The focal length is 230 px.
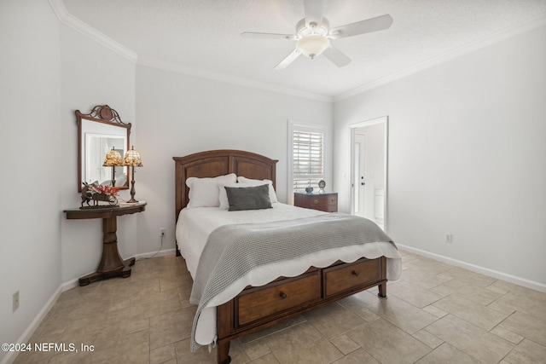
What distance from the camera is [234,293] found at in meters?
1.47

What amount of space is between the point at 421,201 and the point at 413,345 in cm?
239

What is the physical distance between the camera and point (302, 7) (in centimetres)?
221

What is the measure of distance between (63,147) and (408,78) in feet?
15.1

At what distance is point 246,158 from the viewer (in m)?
4.02

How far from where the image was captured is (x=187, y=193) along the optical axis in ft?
11.6

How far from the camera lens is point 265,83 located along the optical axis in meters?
4.23

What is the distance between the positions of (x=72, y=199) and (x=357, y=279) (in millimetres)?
3030

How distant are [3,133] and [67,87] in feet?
4.25

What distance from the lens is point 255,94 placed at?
420cm

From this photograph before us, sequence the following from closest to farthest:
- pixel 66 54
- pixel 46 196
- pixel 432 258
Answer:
pixel 46 196 → pixel 66 54 → pixel 432 258

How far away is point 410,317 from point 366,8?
9.27 ft

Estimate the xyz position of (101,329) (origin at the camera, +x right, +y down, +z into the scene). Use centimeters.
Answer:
(-132, 114, 180)

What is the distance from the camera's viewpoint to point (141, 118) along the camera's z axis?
130 inches

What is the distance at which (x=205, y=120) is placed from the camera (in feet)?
12.4

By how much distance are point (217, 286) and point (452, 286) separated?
2.57 metres

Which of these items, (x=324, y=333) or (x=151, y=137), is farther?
(x=151, y=137)

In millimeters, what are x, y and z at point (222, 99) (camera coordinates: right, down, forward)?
(-847, -1381, 3895)

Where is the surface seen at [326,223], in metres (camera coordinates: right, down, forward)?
(0.47, 0.37, 2.05)

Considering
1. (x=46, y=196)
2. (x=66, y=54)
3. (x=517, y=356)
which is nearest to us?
(x=517, y=356)

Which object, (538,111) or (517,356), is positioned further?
(538,111)

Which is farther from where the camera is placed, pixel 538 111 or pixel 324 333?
pixel 538 111

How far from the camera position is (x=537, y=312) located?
202 cm
